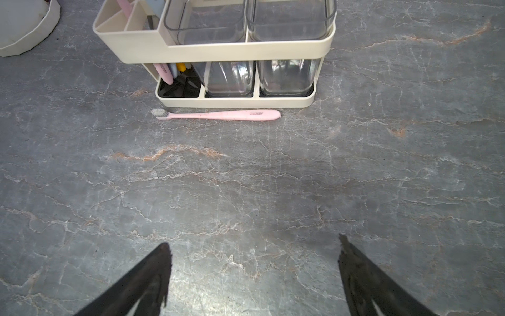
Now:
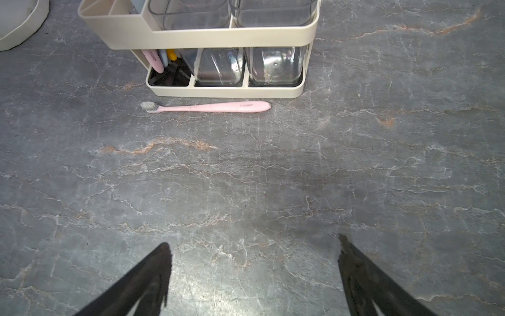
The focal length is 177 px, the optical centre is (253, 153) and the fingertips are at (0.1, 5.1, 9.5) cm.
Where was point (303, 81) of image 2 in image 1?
[314, 91]
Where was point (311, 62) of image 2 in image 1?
[321, 71]
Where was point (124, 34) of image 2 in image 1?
[138, 49]
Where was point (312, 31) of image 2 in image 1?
[328, 45]
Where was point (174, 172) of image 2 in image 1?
[184, 179]
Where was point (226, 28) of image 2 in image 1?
[241, 43]
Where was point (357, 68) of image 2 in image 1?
[367, 78]
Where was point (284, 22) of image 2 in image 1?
[299, 36]
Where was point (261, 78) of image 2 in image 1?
[272, 89]
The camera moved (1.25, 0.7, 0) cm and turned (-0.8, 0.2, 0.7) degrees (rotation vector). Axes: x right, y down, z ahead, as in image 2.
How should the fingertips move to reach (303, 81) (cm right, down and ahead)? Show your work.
Match in image 1: (314, 91)
Lens distortion: small
Without the rotation = (314, 91) rotated by (0.8, -0.2, -0.7) degrees = (313, 88)
Disparity in x = 313 − 303 = 10 px
Pixels from centre = 313 − 253 = 60 px
Depth = (focal length × move right − pixels from centre × move ahead) ÷ disparity = (177 × 1.25 − 60 × 0) ÷ 10 = (221.25 − 0) ÷ 10 = 221.25 ÷ 10 = 22.1 cm
Right of the camera ≈ 6.2 cm
Down from the camera ≈ -8.4 cm
Offset = (right, down, depth) − fingertips = (6.2, -8.4, 22.1) − (0.1, 5.1, 9.5) = (6.1, -13.5, 12.6) cm
Between the fingers? no
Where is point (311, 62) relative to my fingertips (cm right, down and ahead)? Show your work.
Match in image 1: (321, 71)
Lens distortion: small
Without the rotation = (321, 71) rotated by (0.8, -0.2, -0.7) degrees = (320, 67)
Disparity in x = 320 − 311 = 9 px, too small to triangulate
Estimated depth ≈ 26.1 cm
Right of the camera ≈ 8.5 cm
Down from the camera ≈ -12.5 cm
Offset = (right, down, depth) − fingertips = (8.5, -12.5, 26.1) − (0.1, 5.1, 9.5) = (8.4, -17.6, 16.6) cm
Between the fingers? no
